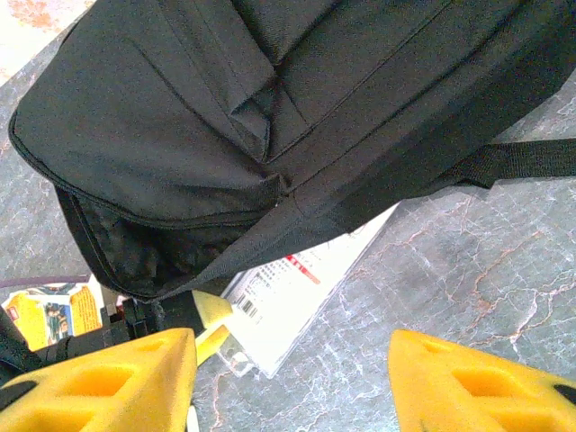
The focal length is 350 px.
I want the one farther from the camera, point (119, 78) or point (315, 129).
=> point (119, 78)
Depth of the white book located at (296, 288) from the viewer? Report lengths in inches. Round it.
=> roughly 12 inches
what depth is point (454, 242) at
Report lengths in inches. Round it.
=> roughly 11 inches
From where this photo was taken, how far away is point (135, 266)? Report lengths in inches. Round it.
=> roughly 12 inches
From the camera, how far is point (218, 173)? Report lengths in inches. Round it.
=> roughly 10 inches
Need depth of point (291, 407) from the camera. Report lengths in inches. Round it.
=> roughly 12 inches
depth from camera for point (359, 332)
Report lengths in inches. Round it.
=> roughly 12 inches
